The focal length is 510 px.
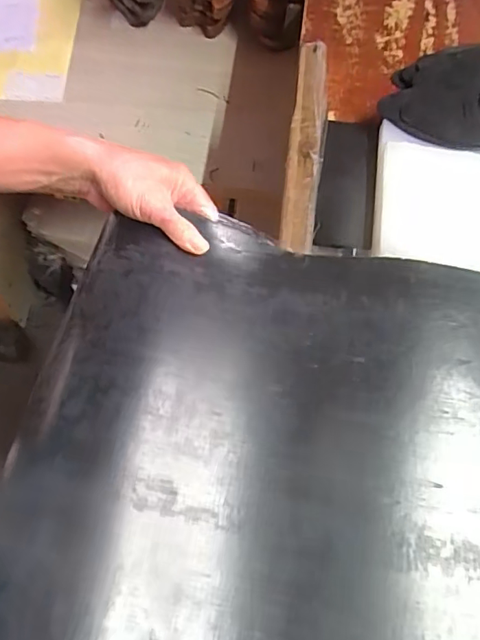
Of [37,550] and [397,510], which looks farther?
[397,510]

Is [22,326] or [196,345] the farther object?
[22,326]

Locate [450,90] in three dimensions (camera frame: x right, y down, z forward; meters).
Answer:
(0.246, -0.270, 0.601)

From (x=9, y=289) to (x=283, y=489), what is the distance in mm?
1165

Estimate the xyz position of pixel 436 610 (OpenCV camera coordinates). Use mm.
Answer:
(130, 193, 352)

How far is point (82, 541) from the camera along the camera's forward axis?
1.096 ft

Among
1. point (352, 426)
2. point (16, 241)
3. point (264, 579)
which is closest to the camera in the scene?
point (264, 579)

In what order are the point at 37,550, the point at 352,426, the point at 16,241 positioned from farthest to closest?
1. the point at 16,241
2. the point at 352,426
3. the point at 37,550

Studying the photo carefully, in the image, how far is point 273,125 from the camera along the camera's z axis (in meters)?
0.883

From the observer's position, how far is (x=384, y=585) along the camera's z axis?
0.356m

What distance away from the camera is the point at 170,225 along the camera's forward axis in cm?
43.9

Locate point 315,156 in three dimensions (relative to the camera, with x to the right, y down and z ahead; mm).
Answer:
(83, -181, 560)

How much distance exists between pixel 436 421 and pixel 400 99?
37.6cm

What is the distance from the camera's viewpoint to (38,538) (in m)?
0.330

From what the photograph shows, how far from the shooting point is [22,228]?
1324mm

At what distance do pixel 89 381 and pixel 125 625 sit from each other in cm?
16.1

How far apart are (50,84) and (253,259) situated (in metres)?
0.674

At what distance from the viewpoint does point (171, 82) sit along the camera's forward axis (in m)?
0.927

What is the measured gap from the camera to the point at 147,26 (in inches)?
38.81

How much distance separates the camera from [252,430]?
1.323 ft

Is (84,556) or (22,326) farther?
(22,326)

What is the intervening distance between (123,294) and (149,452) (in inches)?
5.08

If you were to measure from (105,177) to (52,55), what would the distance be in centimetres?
66.4
